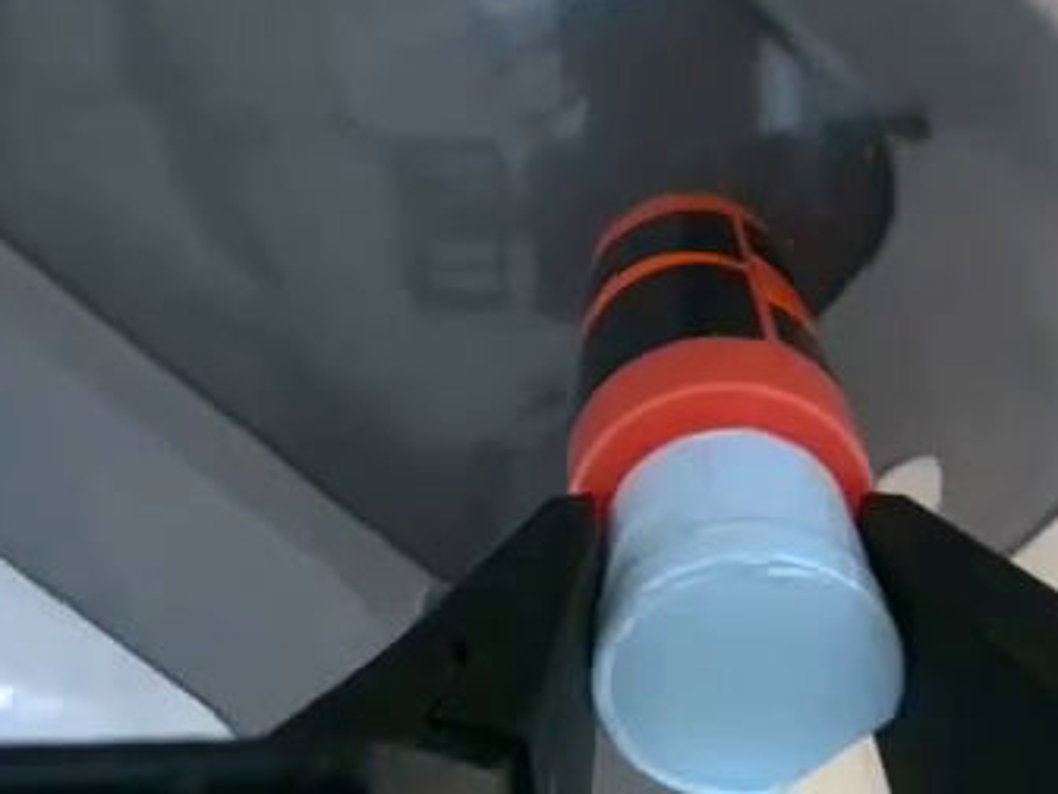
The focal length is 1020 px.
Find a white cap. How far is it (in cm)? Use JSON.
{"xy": [747, 678], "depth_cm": 8.2}
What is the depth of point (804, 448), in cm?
9.8
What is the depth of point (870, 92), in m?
0.17
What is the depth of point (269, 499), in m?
0.20
